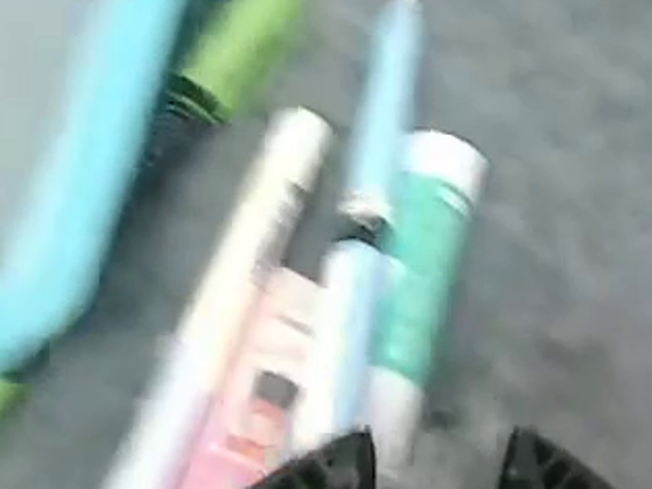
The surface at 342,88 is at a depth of 0.24 meters.
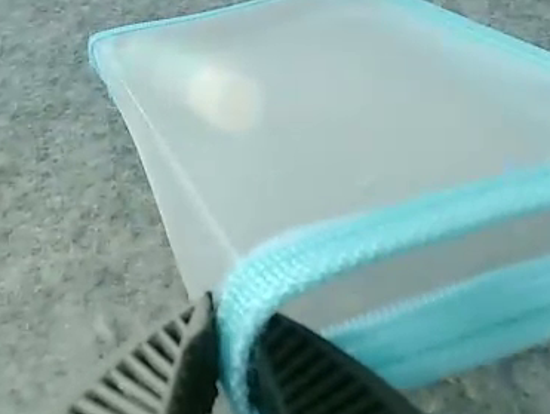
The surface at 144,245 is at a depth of 0.22 meters.
